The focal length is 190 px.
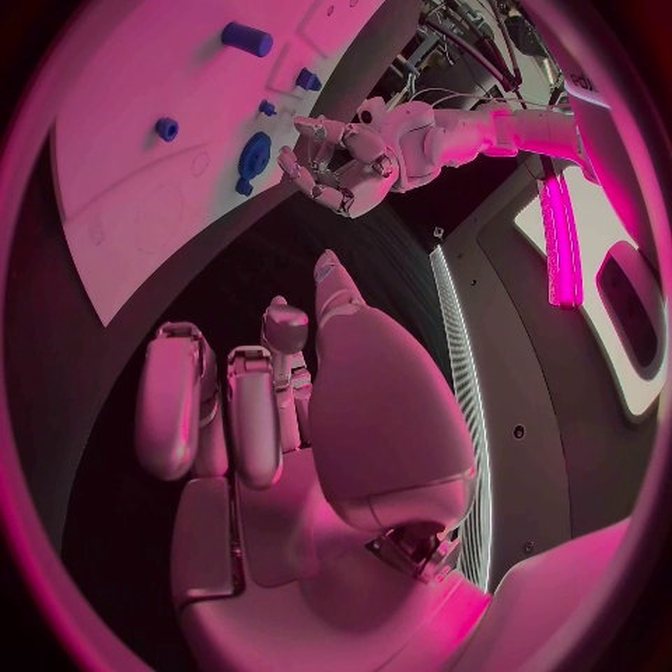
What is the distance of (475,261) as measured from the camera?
196.1cm

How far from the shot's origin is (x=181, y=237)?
176mm

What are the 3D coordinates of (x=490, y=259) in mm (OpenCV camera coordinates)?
(1919, -733, 1719)

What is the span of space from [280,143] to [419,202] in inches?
124.93

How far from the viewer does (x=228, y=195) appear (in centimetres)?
22.3

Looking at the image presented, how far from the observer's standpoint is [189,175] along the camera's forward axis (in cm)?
13.2

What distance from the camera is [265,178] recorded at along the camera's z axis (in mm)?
295

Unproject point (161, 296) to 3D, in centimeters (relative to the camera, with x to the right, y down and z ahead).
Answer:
(-23.8, -4.5, 20.0)

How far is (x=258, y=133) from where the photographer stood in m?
0.185

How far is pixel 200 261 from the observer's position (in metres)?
0.264

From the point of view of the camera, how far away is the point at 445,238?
9.128ft

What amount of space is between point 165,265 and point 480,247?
296.3 centimetres

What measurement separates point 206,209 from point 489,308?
2.212m

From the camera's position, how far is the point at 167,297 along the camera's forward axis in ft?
0.709

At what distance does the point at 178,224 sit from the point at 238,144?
106 millimetres

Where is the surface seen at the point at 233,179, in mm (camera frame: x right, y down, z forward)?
(-136, -175, 209)

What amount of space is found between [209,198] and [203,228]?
0.134 feet

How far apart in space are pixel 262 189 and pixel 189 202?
19.7cm
